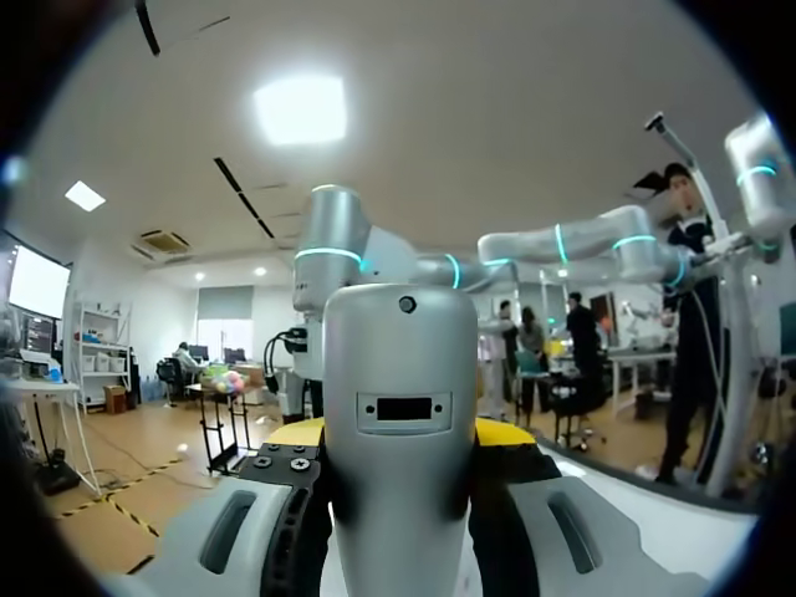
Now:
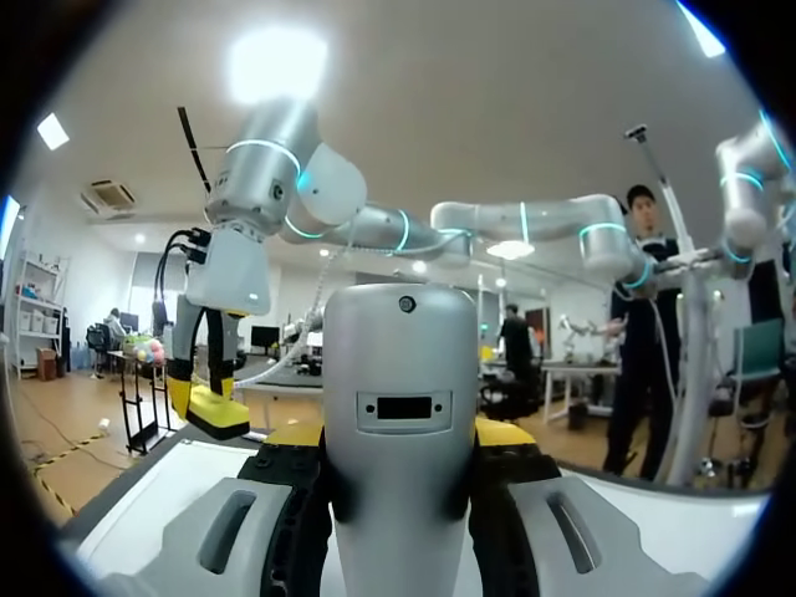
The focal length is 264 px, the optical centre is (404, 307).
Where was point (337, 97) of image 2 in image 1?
[368, 123]
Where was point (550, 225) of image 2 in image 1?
[585, 243]
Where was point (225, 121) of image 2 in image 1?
[264, 164]
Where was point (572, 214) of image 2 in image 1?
[604, 230]
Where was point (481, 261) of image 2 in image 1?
hidden
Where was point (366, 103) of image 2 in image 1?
[397, 124]
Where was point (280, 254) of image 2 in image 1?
hidden
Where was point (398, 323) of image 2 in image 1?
moved
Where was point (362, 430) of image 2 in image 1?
moved
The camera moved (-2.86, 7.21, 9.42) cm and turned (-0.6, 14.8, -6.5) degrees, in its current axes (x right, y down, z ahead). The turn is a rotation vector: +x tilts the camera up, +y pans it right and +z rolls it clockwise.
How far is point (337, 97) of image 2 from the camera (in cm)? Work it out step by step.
In image 1: (368, 123)
Lens distortion: too large to triangulate
Estimated depth: about 143.3 cm
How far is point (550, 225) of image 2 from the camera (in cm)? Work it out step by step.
In image 1: (585, 243)
Lens distortion: too large to triangulate
Estimated depth: about 51.9 cm
